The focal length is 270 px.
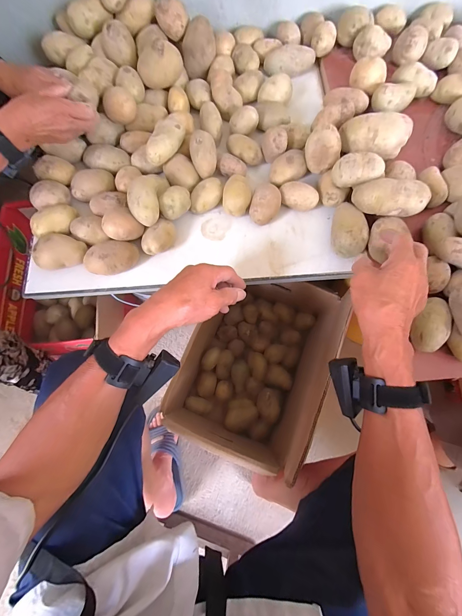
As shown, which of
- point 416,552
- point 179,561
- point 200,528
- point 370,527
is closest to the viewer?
point 416,552

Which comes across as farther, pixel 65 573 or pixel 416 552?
pixel 65 573

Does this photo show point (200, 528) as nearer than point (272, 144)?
No

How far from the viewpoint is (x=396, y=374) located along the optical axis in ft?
0.91

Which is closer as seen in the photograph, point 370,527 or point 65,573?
point 370,527

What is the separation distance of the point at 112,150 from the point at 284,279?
0.40 metres

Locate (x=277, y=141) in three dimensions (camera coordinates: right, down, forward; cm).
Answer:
(8.3, -29.6, 48.4)

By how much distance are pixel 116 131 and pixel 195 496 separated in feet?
2.90

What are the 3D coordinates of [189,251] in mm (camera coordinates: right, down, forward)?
(-76, -103, 495)

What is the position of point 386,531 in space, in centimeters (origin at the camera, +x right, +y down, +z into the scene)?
(14.4, 20.8, 25.2)

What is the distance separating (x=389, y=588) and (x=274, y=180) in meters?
0.55

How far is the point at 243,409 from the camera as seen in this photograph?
0.72m

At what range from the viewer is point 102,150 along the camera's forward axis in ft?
1.65

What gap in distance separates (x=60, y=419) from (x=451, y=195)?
2.178 feet

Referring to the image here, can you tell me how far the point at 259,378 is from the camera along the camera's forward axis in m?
0.74

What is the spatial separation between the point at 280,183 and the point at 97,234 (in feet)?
1.10

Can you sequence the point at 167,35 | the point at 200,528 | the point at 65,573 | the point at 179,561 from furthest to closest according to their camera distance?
the point at 200,528, the point at 167,35, the point at 179,561, the point at 65,573

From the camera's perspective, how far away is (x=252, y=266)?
18.79 inches

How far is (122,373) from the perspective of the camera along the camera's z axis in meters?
0.30

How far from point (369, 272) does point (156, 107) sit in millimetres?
508

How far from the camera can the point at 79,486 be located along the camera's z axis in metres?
0.32

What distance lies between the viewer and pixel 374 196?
425 millimetres

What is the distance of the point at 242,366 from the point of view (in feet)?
2.48
